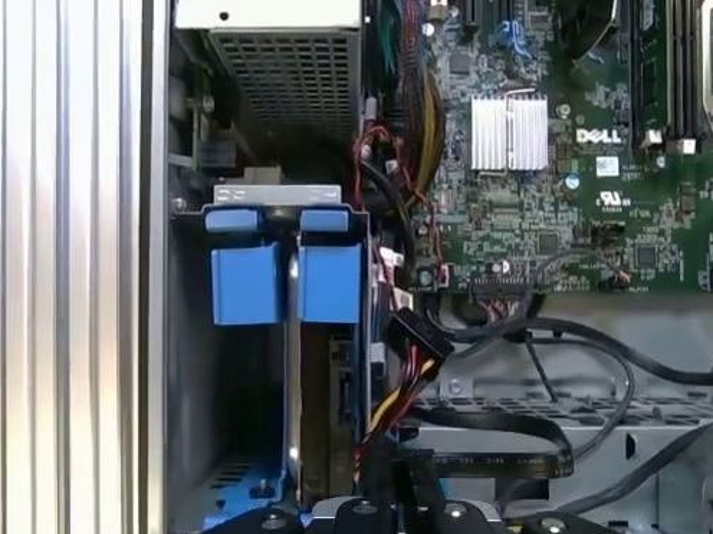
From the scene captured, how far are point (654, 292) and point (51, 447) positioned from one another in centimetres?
37.5

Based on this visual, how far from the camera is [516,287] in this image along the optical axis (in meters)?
0.33

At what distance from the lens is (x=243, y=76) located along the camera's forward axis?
0.767ft

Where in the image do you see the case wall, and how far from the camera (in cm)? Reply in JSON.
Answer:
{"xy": [158, 309], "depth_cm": 18.3}

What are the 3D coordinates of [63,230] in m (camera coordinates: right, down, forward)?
(-0.180, -0.022, 0.349)

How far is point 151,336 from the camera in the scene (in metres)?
0.18

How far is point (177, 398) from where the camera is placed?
0.21 meters

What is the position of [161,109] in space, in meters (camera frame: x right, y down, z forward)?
(-0.064, -0.051, 0.189)

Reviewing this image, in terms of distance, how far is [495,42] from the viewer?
344 millimetres

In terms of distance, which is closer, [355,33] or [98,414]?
[355,33]

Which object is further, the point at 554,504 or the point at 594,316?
the point at 594,316

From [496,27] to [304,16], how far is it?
0.19 meters

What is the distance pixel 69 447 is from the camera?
0.34 metres

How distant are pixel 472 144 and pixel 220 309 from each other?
0.653ft

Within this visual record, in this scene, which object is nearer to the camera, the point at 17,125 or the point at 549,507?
the point at 549,507

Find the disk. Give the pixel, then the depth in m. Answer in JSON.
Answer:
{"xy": [321, 366], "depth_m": 0.198}

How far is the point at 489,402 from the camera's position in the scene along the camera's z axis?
31.9 cm

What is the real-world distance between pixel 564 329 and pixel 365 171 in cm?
16.2

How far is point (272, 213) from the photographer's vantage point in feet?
0.67
